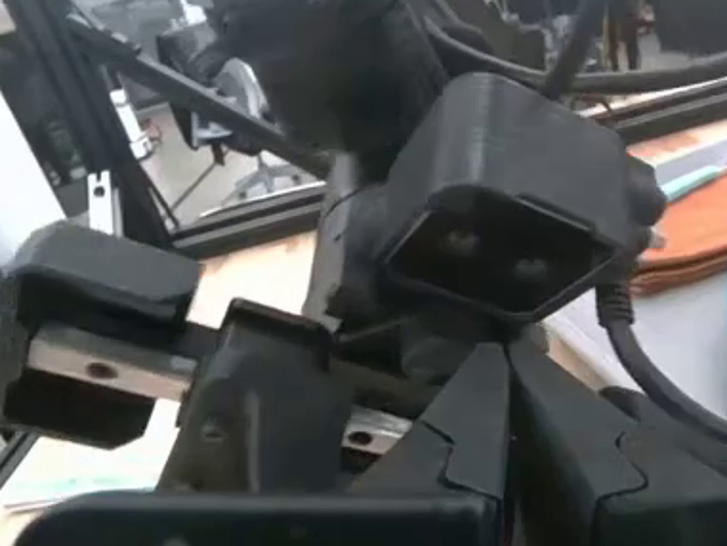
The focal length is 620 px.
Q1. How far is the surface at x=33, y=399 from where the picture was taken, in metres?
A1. 0.157

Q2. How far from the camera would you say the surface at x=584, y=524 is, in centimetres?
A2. 6.2

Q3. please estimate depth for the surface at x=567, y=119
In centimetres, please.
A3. 13.0

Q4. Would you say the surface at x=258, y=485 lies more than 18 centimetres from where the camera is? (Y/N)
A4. N

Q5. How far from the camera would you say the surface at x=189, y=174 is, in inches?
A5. 144.6

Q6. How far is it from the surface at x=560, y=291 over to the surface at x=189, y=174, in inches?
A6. 146.7

